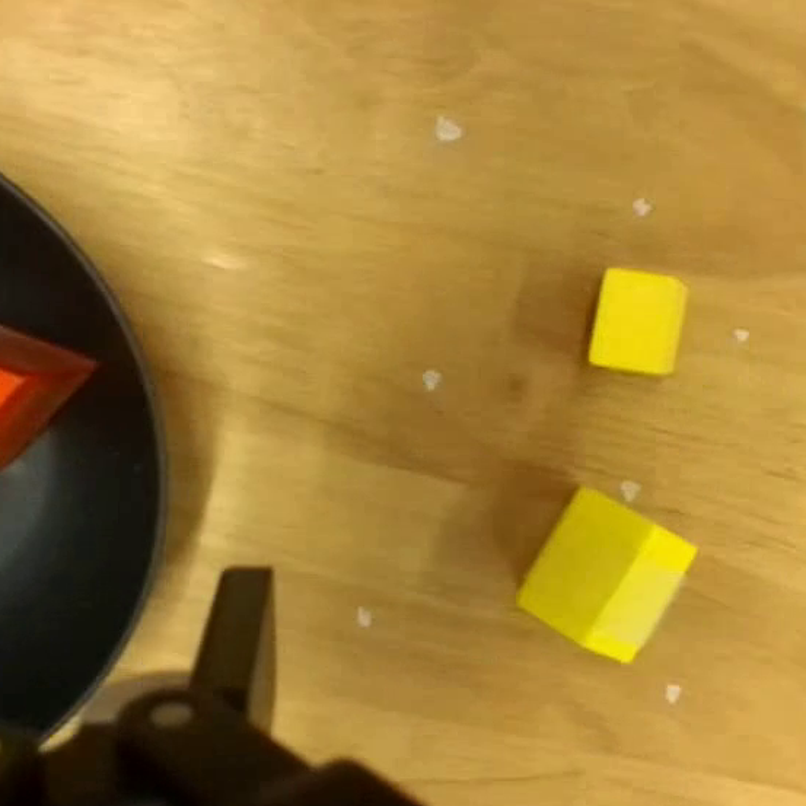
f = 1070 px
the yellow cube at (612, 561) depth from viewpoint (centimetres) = 30.2
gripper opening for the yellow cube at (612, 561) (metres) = 0.040
